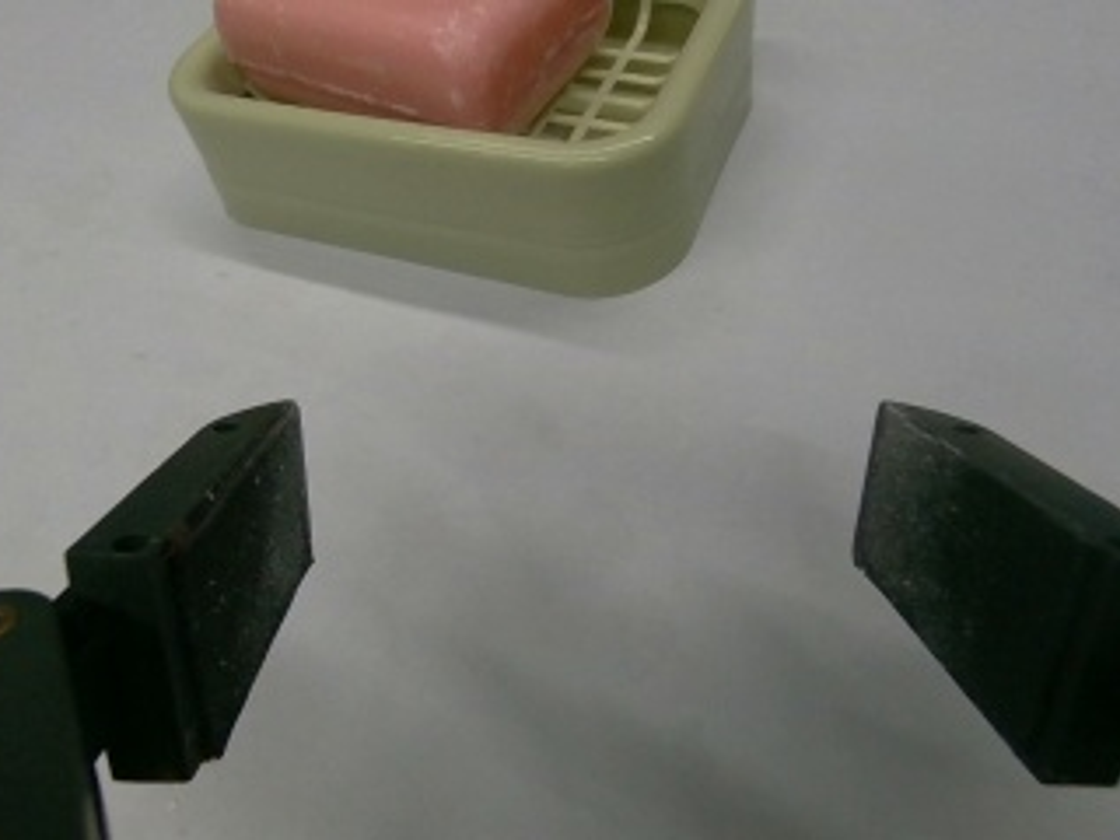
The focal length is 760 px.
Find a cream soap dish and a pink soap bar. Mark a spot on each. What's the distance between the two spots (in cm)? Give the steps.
Cream soap dish: pixel (561, 208), depth ≈ 14.2 cm
Pink soap bar: pixel (446, 61), depth ≈ 14.4 cm
Gap across the image ≈ 3.6 cm
Depth gap = 14.4 - 14.2 = 0.2 cm
Distance = √(gap across the image² + depth gap²) = √(3.6² + 0.2²) = 3.6 cm
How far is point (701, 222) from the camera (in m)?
0.166
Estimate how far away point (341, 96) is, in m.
0.162
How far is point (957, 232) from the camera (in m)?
0.153
